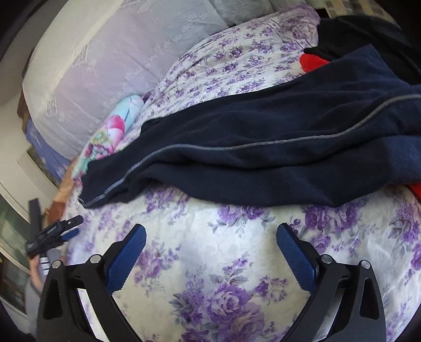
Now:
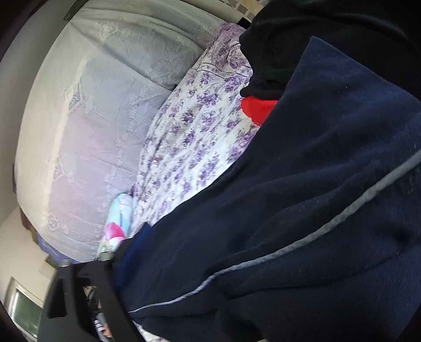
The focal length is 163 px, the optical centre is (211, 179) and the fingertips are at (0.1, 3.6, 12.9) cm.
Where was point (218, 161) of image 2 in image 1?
[263, 83]
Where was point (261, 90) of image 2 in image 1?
[323, 53]
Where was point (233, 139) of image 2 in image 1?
[281, 75]
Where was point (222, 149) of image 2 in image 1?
[269, 77]
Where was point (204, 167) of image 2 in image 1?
[247, 84]
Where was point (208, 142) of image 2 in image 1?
[254, 72]
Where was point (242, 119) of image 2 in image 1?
[292, 68]
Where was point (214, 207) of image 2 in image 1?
[258, 102]
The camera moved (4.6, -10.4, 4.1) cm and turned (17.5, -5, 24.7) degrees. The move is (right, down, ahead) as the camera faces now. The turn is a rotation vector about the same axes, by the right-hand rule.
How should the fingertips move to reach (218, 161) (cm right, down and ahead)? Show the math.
Same point in image 1: (263, 83)
Lens distortion: too large to triangulate
Depth: about 27.0 cm
Right of the camera = (x - centre x) * depth / focal length = (218 - 211) * 27.0 / 163 = 1.2 cm
Down from the camera = (y - centre y) * depth / focal length = (161 - 179) * 27.0 / 163 = -3.0 cm
From the fingertips = (right, down, depth) - fingertips = (1.2, -3.0, 27.0) - (0.1, 3.6, 12.9) = (1.1, -6.6, 14.1) cm
Between the fingers? no
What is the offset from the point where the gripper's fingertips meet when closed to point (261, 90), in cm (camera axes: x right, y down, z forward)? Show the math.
Same point in image 1: (323, 53)
Lens distortion: too large to triangulate
Depth: about 15.7 cm
Right of the camera: about 5.7 cm
Down from the camera: about -10.0 cm
From the fingertips = (right, down, depth) - fingertips = (5.7, -10.0, 15.7) - (0.1, 3.6, 12.9) = (5.6, -13.6, 2.8) cm
Between the fingers? no
